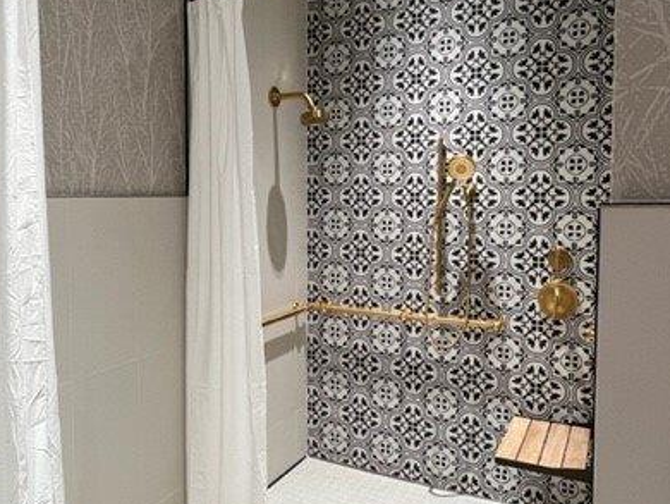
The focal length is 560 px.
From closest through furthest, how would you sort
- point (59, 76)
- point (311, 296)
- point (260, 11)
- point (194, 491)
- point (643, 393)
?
point (643, 393) → point (59, 76) → point (194, 491) → point (260, 11) → point (311, 296)

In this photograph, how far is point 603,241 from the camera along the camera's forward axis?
2.77 ft

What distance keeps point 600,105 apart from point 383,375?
151cm

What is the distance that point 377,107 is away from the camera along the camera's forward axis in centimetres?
260

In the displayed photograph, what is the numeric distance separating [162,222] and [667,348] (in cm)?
148

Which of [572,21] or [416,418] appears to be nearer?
[572,21]

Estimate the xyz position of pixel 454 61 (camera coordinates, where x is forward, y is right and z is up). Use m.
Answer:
(2.42, 0.52, 0.84)

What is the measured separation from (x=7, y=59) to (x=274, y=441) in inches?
80.0

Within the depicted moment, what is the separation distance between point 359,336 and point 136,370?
1.25 meters

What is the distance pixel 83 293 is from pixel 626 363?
1.36 m

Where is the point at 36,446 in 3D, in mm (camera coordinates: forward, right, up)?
(1213, -654, -423)

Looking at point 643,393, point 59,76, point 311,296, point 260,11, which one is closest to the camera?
point 643,393

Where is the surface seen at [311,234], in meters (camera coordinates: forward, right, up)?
(2.82, -0.12, 0.09)

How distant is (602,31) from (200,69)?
5.06 ft

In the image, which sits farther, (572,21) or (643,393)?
(572,21)

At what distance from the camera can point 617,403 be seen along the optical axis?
85cm

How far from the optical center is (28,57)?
1175 millimetres

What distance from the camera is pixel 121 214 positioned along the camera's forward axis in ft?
5.48

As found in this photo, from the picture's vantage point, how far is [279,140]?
8.38 ft

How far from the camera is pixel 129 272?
1716 millimetres

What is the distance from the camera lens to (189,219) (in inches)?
74.0

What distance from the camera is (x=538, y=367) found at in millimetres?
2403

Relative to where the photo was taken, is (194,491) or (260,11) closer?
(194,491)
